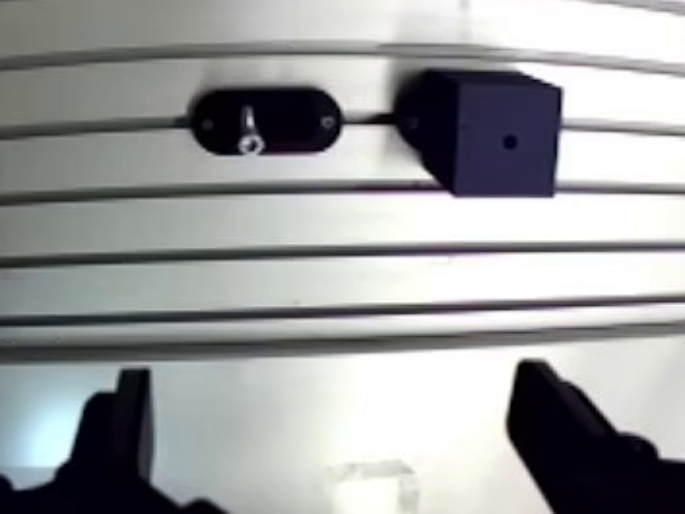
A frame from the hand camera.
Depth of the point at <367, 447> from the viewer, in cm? 61.8
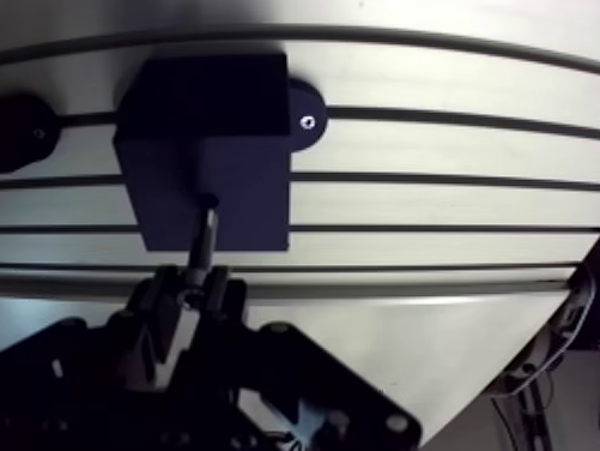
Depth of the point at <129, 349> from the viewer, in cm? 11.4
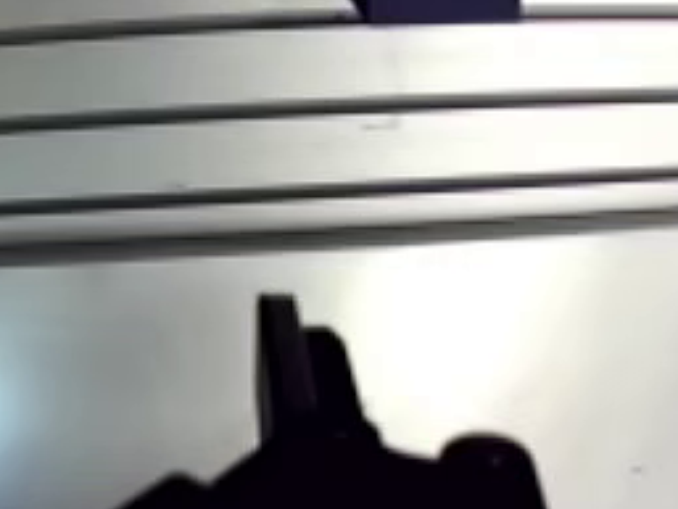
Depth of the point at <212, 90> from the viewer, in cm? 53.8
